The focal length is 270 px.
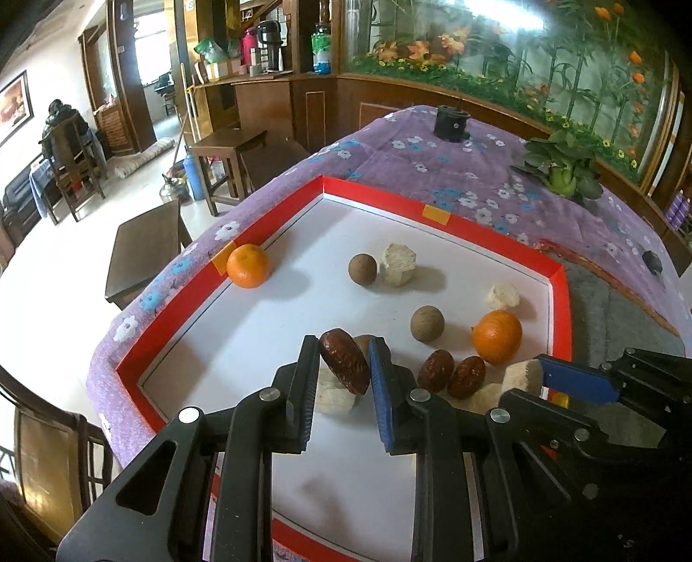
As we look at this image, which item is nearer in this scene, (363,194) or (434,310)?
(434,310)

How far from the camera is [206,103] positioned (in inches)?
56.21

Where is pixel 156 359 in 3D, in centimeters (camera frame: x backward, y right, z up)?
(-15.3, -13.5, -5.6)

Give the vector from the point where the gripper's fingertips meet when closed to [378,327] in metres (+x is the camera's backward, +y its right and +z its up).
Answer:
(-0.049, 0.024, 0.004)

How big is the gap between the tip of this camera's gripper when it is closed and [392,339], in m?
0.054

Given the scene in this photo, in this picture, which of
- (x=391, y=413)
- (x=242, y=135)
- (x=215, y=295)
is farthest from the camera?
(x=242, y=135)

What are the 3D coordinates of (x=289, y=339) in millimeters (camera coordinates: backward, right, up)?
(-173, -36, -38)

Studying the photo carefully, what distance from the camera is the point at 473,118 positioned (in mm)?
987

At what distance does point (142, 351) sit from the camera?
0.464ft

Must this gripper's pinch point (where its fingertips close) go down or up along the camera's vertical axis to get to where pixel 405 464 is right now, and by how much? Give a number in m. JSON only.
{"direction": "down", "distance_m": 0.067}

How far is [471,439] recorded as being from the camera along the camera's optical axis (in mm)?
63

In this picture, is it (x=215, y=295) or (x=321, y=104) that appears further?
(x=321, y=104)

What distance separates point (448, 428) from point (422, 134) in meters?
0.514

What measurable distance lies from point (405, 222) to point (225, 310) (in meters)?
0.182

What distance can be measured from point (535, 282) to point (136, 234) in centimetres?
97.9

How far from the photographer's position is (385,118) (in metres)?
0.465

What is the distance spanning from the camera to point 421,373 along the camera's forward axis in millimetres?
145

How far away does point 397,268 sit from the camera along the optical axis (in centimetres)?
18.9

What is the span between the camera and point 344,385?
127mm

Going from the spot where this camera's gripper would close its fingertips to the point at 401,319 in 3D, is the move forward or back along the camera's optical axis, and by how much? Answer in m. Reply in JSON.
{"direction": "forward", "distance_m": 0.053}

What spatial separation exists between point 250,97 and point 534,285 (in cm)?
165.0

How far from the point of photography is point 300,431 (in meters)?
0.070

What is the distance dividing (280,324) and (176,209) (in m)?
0.798

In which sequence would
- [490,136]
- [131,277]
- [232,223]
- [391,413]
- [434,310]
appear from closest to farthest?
[391,413] < [434,310] < [232,223] < [490,136] < [131,277]

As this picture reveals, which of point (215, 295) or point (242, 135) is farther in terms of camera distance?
point (242, 135)

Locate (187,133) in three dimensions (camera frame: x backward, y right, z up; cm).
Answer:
(-159.7, -122.6, 117.0)

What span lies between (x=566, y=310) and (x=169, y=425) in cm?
25.1
